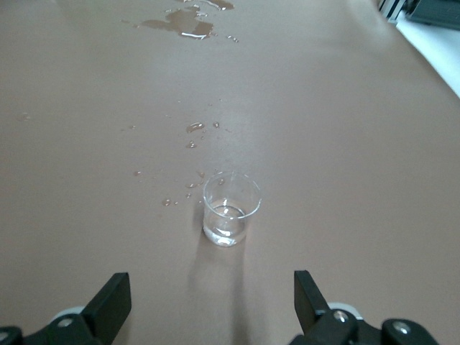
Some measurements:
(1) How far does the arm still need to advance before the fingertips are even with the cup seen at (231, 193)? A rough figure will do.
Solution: 0.15 metres
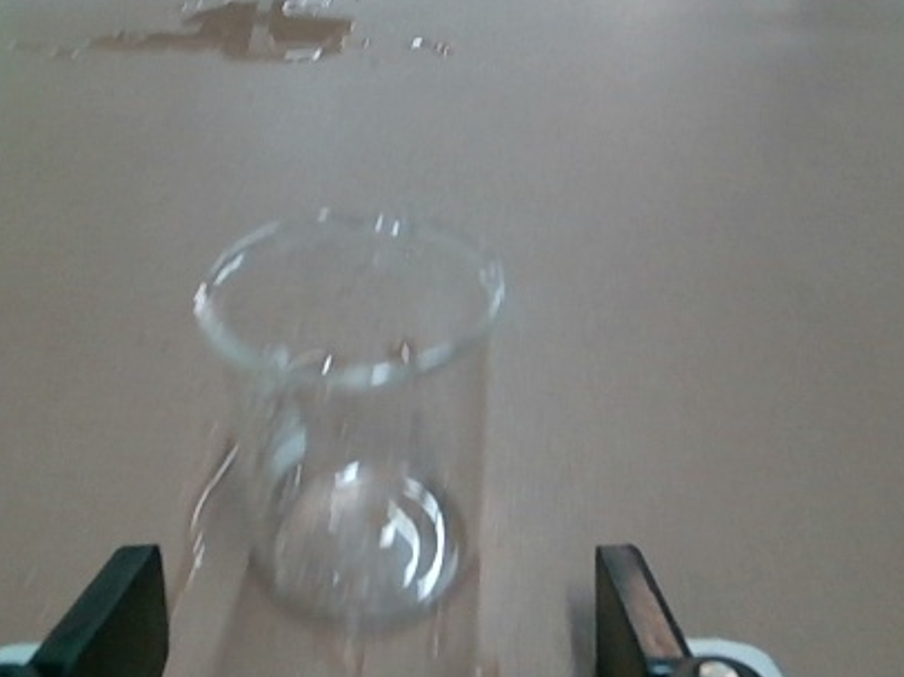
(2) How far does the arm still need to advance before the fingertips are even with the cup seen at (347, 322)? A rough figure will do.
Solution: 0.08 metres
